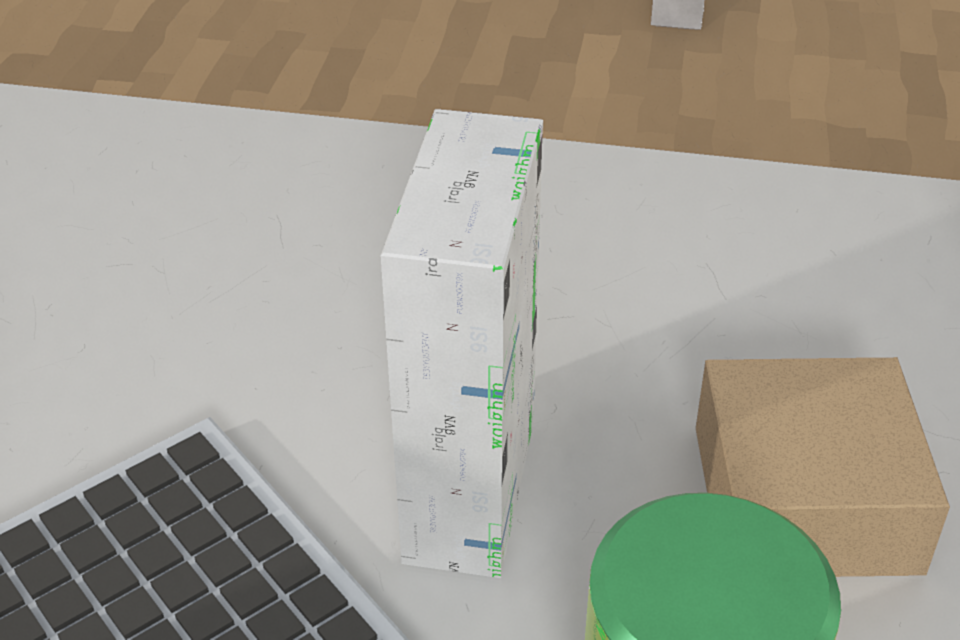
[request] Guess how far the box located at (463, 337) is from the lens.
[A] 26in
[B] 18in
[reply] [B]
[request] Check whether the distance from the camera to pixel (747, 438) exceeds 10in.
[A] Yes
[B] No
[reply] [A]
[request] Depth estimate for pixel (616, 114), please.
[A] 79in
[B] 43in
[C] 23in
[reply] [A]
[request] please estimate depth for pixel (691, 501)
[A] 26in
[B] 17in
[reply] [B]
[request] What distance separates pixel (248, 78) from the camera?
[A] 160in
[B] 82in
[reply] [B]
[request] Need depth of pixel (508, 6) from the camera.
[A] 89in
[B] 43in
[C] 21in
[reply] [A]
